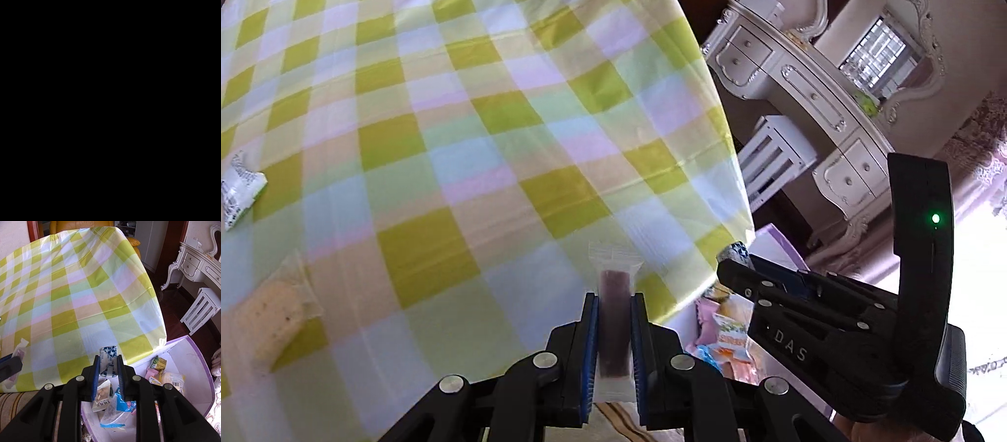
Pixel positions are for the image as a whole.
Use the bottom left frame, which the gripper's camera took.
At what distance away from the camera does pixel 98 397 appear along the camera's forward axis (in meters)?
0.21

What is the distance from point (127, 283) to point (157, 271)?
1.53 metres

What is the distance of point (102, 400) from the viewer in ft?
0.66

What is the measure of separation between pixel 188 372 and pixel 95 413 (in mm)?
302

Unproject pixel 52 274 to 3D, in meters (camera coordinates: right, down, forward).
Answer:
(-0.207, -0.206, 0.296)

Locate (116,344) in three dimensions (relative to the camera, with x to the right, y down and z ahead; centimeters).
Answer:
(1.0, 2.3, 18.3)

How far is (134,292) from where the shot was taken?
0.21m

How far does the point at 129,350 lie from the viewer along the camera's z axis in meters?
0.18

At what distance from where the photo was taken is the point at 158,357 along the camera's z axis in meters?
0.29

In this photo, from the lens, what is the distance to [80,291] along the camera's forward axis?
252 millimetres

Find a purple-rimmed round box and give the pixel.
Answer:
[199, 365]

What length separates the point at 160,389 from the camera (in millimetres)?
69

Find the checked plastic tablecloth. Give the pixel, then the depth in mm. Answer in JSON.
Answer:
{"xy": [68, 289], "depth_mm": 257}

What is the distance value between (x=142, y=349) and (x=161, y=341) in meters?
0.04

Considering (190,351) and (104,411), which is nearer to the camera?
(104,411)

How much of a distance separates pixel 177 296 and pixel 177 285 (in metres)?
0.27

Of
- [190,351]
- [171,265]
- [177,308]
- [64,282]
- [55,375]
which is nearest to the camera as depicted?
[55,375]

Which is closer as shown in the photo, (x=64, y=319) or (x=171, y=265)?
(x=64, y=319)

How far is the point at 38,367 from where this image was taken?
0.490ft
